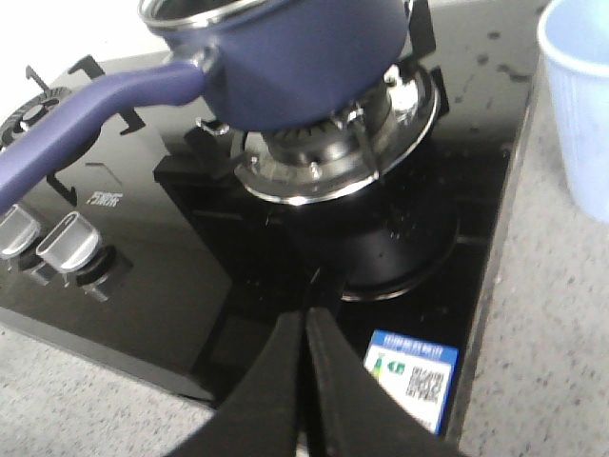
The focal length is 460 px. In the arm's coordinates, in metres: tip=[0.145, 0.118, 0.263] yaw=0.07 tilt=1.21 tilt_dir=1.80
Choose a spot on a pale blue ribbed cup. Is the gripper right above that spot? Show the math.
Pale blue ribbed cup: at (574, 26)
Where the gripper would land: below the image
Gap right in the image ≈ 0.125 m
Gap up in the image ≈ 0.157 m
Image right, in the arm's axes = (cos(yaw), sin(yaw)) = (cos(0.07), sin(0.07)) = (0.998, 0.070)
Image up, in the arm's axes = (-sin(yaw), cos(yaw)) = (-0.070, 0.998)
Move = gap right * image right + gap up * image up = 0.125 * (0.998, 0.070) + 0.157 * (-0.070, 0.998) = (0.114, 0.165) m
Goal = tip + move = (0.145, 0.118) + (0.114, 0.165) = (0.259, 0.283) m
Distance to move = sqrt(0.114^2 + 0.165^2) = 0.201 m
Lined up (within 0.02 m)? 0.201 >= 0.02, so no
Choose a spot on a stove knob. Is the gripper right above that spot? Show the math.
Stove knob: at (72, 243)
Where the gripper would land: below the image
Gap right in the image ≈ -0.242 m
Gap up in the image ≈ 0.207 m
Image right, in the arm's axes = (cos(yaw), sin(yaw)) = (cos(0.07), sin(0.07)) = (0.998, 0.070)
Image up, in the arm's axes = (-sin(yaw), cos(yaw)) = (-0.070, 0.998)
Move = gap right * image right + gap up * image up = -0.242 * (0.998, 0.070) + 0.207 * (-0.070, 0.998) = (-0.256, 0.190) m
Goal = tip + move = (0.145, 0.118) + (-0.256, 0.190) = (-0.111, 0.308) m
Distance to move = sqrt((-0.256)^2 + 0.190^2) = 0.319 m
Lined up (within 0.02 m)? 0.319 >= 0.02, so no
